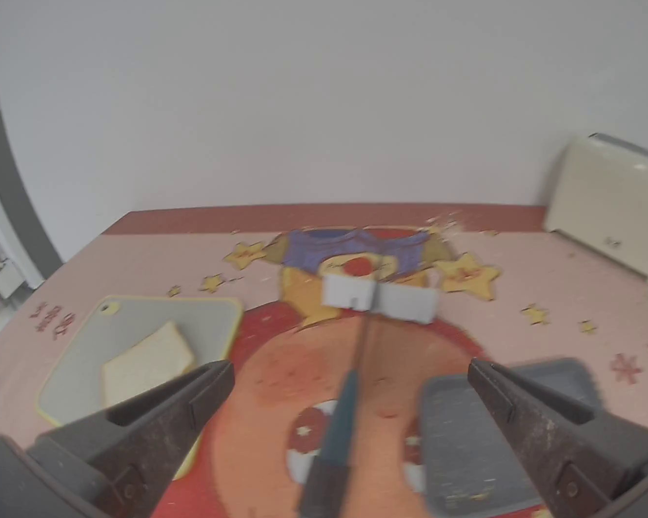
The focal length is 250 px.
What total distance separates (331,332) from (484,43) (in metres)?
0.44

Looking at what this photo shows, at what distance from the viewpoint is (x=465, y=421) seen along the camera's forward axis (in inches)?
5.97

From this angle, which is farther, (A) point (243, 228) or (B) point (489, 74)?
(A) point (243, 228)

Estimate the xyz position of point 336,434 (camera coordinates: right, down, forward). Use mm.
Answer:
(5, 94, 121)

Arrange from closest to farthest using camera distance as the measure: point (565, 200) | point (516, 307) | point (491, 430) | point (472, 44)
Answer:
point (491, 430)
point (516, 307)
point (472, 44)
point (565, 200)

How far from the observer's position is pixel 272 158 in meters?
0.43

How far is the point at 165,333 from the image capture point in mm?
248

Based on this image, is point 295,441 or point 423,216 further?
point 423,216

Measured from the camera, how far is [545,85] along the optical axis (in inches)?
9.52

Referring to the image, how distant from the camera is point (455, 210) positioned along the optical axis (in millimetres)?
392

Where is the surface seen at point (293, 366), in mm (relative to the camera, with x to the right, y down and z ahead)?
(-28, 97, 221)

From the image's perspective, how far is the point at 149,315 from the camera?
29.1 cm

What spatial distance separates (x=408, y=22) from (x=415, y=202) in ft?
0.97

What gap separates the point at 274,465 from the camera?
0.16m

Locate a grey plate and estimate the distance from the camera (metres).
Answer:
(481,440), 0.139 metres

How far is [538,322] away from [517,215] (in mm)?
236

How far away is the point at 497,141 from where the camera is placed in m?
0.32

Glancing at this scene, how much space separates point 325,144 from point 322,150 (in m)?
0.01
